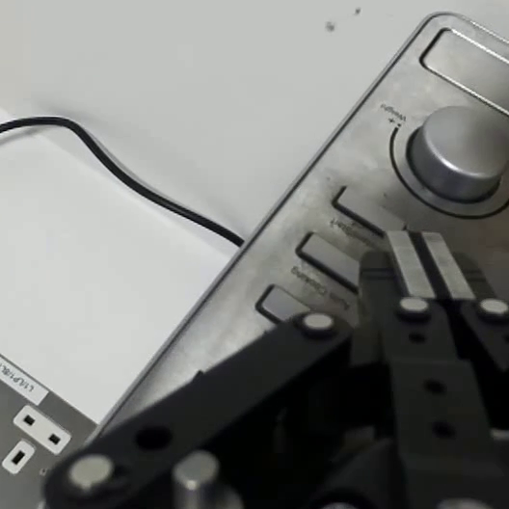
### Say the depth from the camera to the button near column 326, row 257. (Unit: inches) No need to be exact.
From the viewpoint of this photo, the button near column 326, row 257 is 8 inches away.

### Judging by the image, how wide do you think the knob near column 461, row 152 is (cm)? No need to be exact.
The knob near column 461, row 152 is roughly 3 centimetres across.

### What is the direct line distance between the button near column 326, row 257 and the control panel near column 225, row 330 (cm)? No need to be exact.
The direct distance between the button near column 326, row 257 and the control panel near column 225, row 330 works out to 4 centimetres.

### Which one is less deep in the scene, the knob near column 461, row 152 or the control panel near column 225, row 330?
Between the knob near column 461, row 152 and the control panel near column 225, row 330, the lens is nearest to the control panel.

